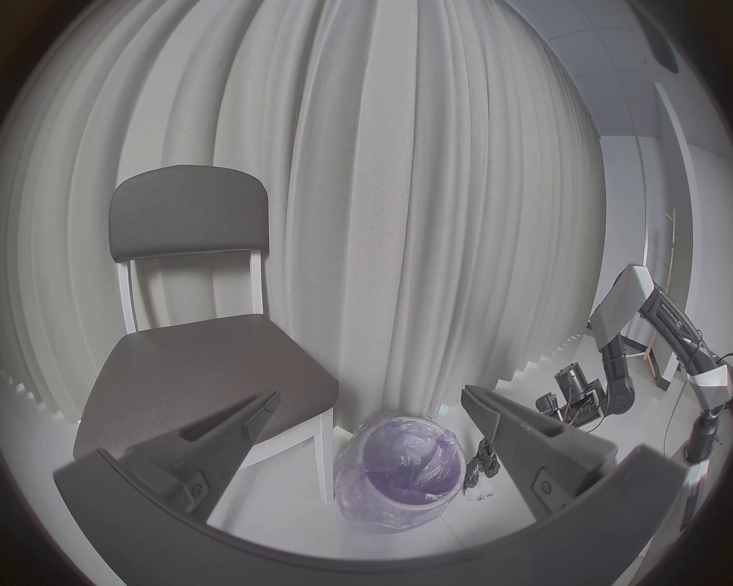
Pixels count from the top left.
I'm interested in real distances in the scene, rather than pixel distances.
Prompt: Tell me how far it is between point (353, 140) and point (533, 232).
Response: 741mm

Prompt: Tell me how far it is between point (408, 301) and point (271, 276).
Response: 380mm

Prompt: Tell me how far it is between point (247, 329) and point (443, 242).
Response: 498mm

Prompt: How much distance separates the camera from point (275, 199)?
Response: 412mm

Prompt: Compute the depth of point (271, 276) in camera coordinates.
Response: 485mm

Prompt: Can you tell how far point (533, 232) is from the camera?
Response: 616mm

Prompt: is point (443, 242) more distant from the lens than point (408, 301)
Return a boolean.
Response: false

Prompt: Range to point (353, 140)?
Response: 388mm

